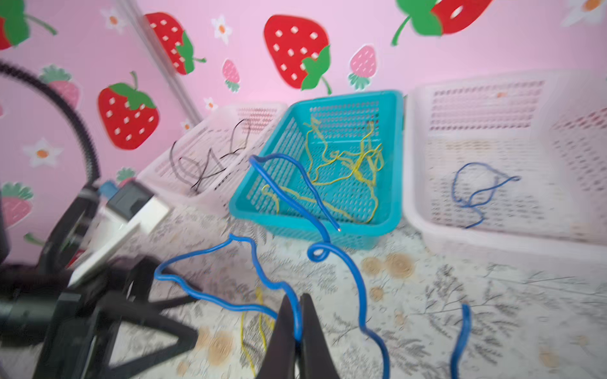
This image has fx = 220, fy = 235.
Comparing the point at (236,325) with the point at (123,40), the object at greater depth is the point at (123,40).
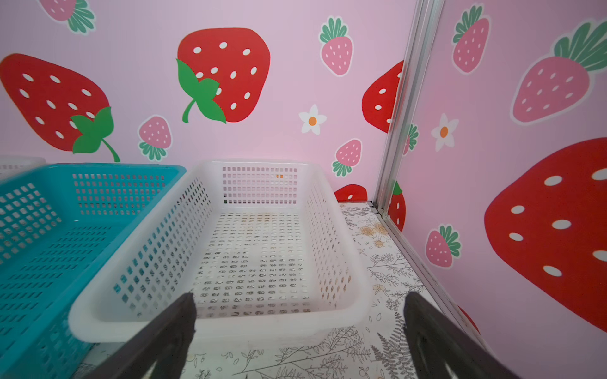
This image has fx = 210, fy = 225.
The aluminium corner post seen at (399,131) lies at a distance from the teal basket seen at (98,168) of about 62.0 cm.
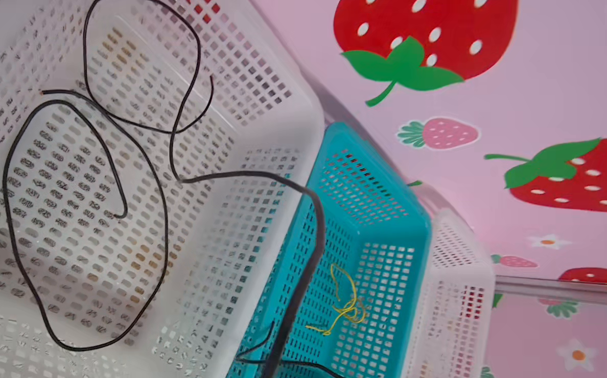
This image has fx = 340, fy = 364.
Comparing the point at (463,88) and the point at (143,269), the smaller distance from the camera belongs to the point at (143,269).
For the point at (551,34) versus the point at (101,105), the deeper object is the point at (551,34).
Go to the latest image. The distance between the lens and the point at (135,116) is 34.0 cm.
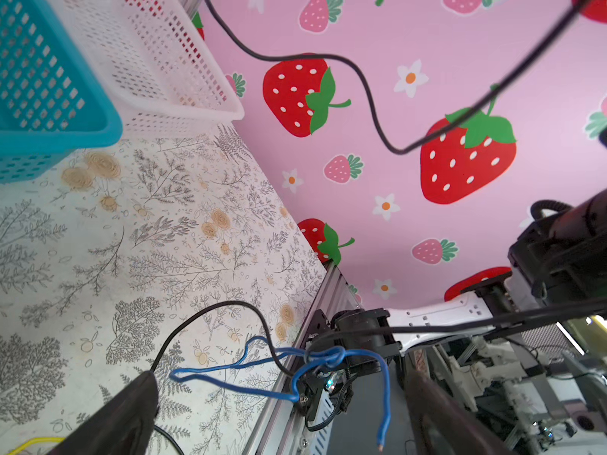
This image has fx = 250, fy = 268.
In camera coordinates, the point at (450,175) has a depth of 59.4 cm.
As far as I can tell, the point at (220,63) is 67.3 cm from the camera.
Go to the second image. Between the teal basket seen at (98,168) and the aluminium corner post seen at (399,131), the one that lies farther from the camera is the aluminium corner post.
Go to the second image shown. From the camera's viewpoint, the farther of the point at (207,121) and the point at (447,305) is the point at (207,121).
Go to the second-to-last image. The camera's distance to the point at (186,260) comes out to 35.8 cm.
